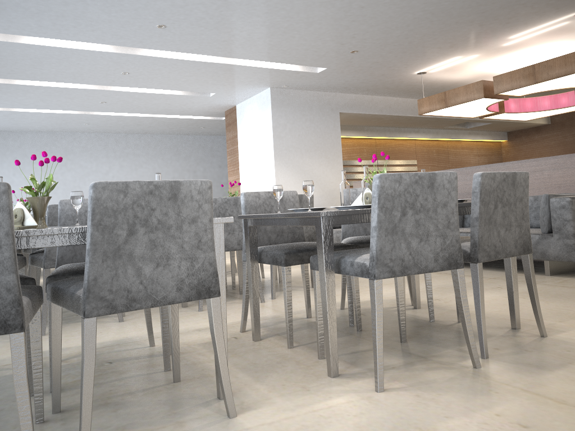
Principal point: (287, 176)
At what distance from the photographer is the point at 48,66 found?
232 inches

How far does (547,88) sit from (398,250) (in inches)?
200

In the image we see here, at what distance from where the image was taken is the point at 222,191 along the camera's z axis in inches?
466

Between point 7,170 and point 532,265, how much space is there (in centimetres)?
992

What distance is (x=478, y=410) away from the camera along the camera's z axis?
60.1 inches

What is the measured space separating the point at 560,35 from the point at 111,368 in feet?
19.5

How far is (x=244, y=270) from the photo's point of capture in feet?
8.87

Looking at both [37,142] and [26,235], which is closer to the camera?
[26,235]

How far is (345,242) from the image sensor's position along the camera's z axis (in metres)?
2.81

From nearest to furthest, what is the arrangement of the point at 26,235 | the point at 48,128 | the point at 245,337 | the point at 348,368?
1. the point at 26,235
2. the point at 348,368
3. the point at 245,337
4. the point at 48,128

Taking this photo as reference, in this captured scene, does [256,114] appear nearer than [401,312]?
No

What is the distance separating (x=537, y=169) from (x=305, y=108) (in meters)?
3.77

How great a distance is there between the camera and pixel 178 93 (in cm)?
762

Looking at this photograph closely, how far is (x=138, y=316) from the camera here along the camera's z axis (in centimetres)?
329

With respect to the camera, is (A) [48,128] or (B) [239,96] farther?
(A) [48,128]

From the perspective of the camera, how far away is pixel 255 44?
553 centimetres

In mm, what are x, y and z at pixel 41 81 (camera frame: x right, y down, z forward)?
(-3201, -1243, 6469)

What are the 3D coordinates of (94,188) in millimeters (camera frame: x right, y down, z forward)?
(-540, 35, 1385)

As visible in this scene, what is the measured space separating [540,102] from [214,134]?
6.92 meters

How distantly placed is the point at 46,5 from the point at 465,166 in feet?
30.9

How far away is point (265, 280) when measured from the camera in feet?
15.2

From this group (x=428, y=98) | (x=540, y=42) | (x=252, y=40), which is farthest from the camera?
(x=428, y=98)

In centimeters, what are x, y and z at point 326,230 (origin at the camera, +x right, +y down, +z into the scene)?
(15, 21, 192)
